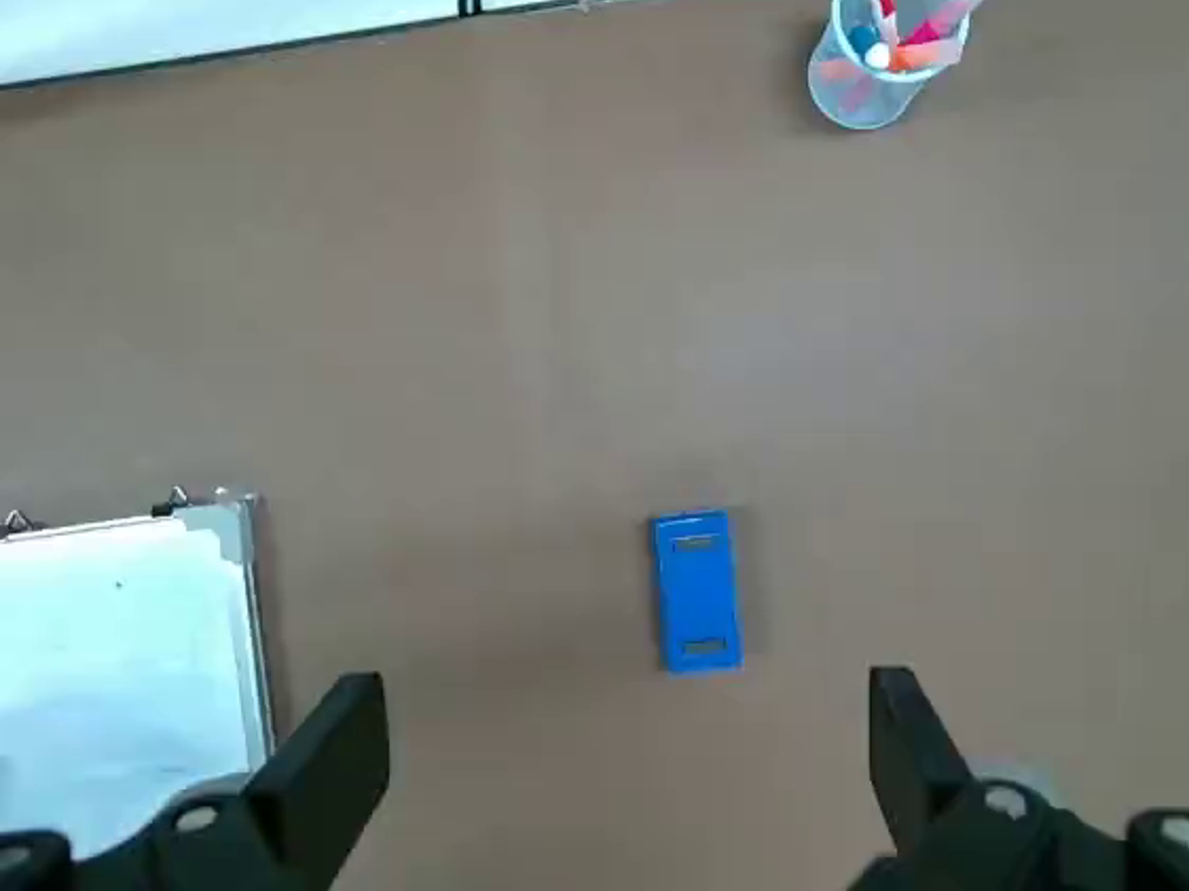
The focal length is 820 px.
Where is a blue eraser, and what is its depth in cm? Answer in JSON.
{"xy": [692, 542], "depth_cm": 56.8}
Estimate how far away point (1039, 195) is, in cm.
61.8
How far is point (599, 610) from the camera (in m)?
0.60
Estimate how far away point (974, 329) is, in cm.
61.3
